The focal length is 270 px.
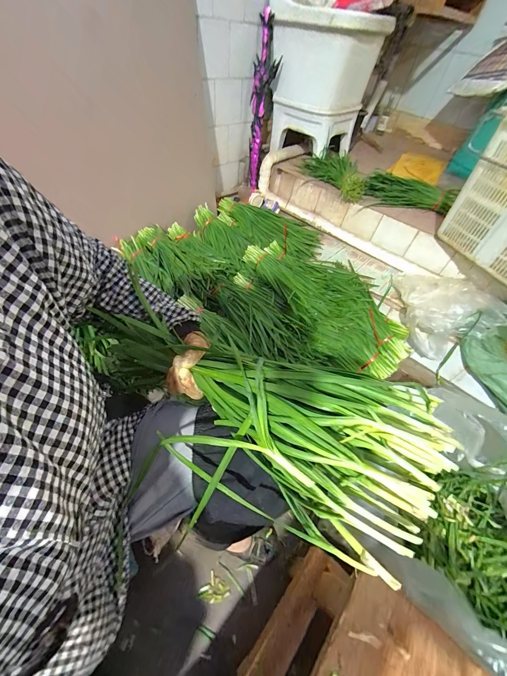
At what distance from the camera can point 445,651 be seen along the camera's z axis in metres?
0.306

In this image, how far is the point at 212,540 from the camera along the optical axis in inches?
20.75

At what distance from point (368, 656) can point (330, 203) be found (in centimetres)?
133.6

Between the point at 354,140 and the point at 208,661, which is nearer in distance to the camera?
the point at 208,661

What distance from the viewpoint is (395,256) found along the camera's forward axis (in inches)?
44.08

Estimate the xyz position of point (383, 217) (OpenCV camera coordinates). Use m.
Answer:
(0.543, -0.502, 1.104)

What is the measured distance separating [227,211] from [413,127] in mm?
1424

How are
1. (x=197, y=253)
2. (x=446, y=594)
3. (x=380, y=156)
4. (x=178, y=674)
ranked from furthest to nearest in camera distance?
(x=380, y=156)
(x=197, y=253)
(x=178, y=674)
(x=446, y=594)

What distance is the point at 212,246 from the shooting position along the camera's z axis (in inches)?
44.47

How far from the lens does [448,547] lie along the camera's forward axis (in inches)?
20.05

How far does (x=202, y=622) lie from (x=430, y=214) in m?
1.477

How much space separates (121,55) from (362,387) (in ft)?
5.299

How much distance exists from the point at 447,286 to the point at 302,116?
1033 millimetres

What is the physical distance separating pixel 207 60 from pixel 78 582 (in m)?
1.613

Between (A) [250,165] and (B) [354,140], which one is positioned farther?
(B) [354,140]

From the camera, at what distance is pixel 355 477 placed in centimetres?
28.4

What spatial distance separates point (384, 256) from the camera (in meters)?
1.137

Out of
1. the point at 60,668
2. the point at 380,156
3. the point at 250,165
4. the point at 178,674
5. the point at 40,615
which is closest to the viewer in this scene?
the point at 40,615

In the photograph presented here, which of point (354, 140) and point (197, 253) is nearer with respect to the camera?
point (197, 253)

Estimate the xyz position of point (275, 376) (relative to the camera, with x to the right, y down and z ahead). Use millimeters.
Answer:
(25, 44, 310)

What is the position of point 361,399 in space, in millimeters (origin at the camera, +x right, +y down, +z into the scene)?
(114, 65, 280)

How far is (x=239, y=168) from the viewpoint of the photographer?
1467mm

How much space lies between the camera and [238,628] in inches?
21.61
